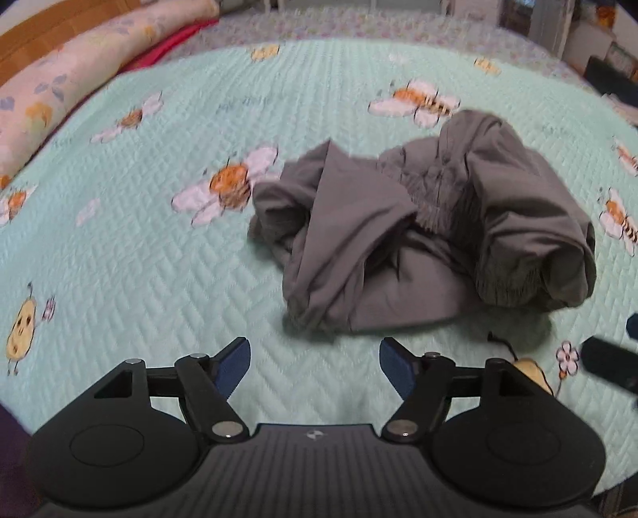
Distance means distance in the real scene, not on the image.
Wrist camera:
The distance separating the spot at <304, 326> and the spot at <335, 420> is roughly 73 mm.
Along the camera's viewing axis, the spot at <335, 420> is 193 mm out.
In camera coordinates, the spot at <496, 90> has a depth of 459 mm.
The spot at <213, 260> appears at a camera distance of 277 mm.
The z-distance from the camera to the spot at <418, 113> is 396 mm.
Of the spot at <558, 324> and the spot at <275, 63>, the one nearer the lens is the spot at <558, 324>.
